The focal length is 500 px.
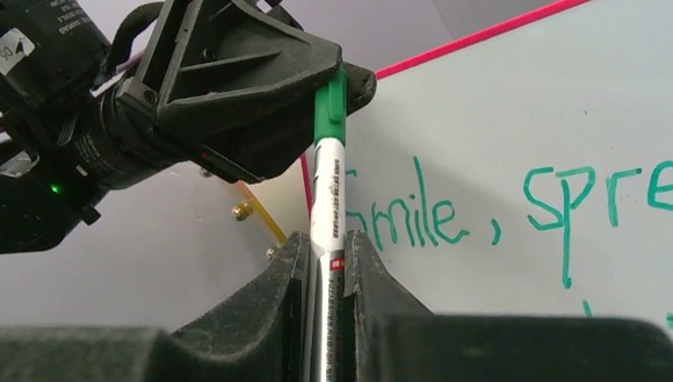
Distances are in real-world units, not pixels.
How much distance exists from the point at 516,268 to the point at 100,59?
252 millimetres

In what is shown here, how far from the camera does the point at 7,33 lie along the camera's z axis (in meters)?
0.255

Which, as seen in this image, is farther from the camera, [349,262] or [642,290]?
[642,290]

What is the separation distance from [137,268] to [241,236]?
165 millimetres

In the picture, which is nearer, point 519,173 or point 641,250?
point 641,250

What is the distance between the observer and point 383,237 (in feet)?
1.084

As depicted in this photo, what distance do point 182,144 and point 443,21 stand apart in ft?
2.624

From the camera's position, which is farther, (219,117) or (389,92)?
(389,92)

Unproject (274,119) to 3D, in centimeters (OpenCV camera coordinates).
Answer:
(-2.6, -3.1, 21.5)

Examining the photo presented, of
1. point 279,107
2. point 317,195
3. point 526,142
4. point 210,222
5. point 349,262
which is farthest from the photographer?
point 210,222

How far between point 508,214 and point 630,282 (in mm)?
68

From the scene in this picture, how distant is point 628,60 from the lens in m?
0.228

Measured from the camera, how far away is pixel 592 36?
0.239 m

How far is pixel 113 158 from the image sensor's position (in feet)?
0.931

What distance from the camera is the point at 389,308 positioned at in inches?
3.43

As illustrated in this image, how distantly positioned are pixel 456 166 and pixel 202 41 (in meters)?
0.155

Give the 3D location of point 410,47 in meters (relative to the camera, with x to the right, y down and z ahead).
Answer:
(0.135, -0.262, 0.908)

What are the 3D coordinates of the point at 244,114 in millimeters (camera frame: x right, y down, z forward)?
(-37, -31, 202)

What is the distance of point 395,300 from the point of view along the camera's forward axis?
0.092 metres

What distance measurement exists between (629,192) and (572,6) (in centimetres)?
9.6

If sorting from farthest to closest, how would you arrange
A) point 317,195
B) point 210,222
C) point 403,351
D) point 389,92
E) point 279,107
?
point 210,222
point 389,92
point 279,107
point 317,195
point 403,351

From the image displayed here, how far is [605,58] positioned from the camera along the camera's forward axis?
0.771 feet

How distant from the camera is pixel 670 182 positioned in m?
0.219
